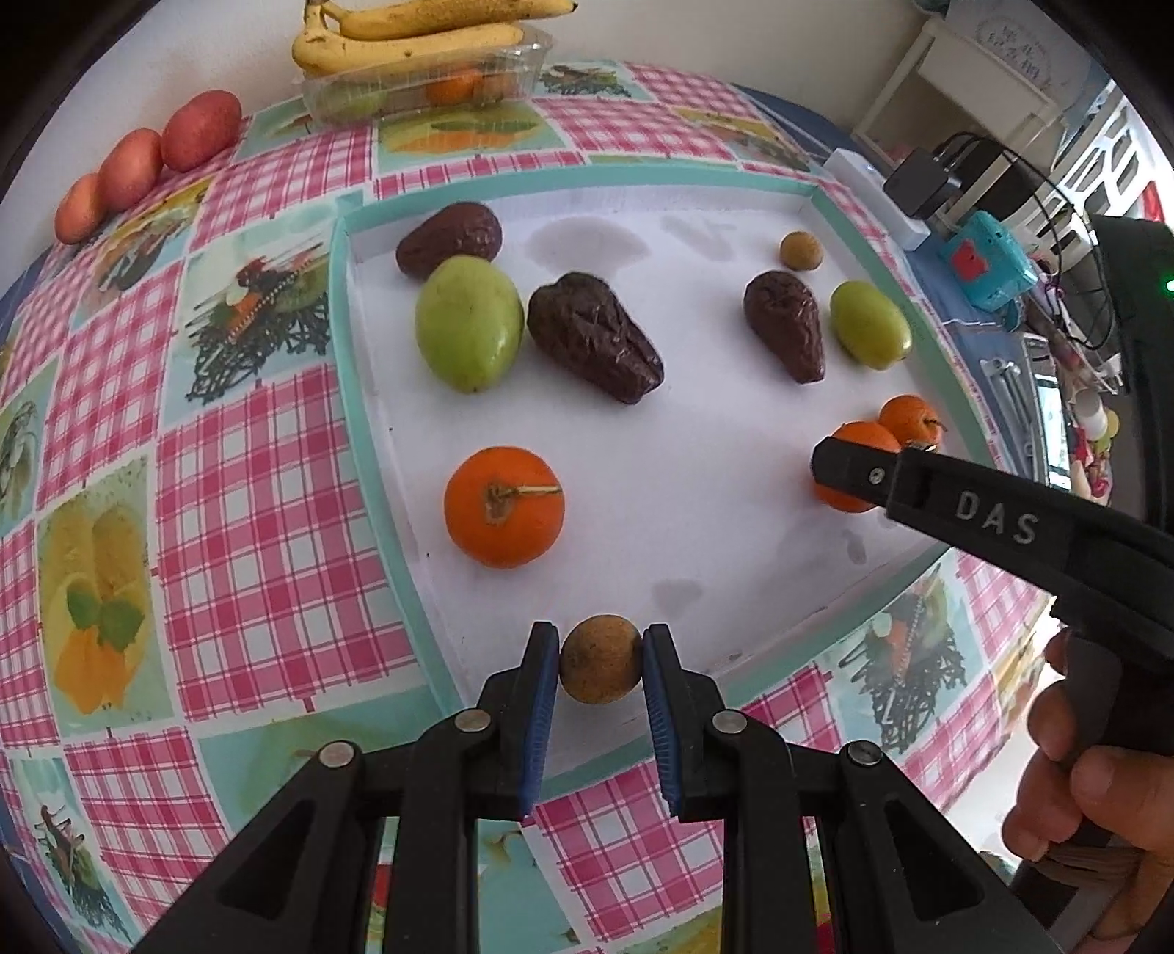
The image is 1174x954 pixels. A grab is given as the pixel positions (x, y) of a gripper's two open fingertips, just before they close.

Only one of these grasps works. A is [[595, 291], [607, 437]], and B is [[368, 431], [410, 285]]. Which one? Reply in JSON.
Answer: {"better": "A", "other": "slips"}

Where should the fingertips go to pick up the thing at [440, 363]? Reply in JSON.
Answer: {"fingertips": [[448, 451], [531, 280]]}

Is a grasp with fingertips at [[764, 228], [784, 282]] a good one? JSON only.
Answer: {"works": false, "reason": "slips"}

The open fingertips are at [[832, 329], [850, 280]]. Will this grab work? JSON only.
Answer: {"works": false, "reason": "misses"}

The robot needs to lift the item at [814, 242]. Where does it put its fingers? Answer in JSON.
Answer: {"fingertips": [[762, 235], [827, 284]]}

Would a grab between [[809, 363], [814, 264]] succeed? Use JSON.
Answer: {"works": false, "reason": "slips"}

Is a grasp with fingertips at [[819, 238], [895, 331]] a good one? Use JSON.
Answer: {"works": false, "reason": "misses"}

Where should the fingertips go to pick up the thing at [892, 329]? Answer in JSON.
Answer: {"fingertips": [[806, 277], [900, 399]]}

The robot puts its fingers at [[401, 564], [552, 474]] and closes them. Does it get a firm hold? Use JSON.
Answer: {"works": false, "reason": "blocked"}

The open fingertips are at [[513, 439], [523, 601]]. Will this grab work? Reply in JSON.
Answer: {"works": true}

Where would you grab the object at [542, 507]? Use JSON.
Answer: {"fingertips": [[441, 434], [585, 602]]}

